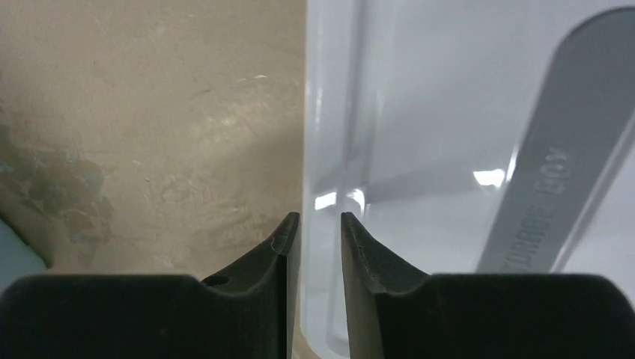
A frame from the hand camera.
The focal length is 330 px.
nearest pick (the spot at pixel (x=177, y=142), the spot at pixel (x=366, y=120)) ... the spot at pixel (x=366, y=120)
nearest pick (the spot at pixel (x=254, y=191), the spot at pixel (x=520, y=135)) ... the spot at pixel (x=520, y=135)
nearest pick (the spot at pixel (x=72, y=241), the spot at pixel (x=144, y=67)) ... the spot at pixel (x=144, y=67)
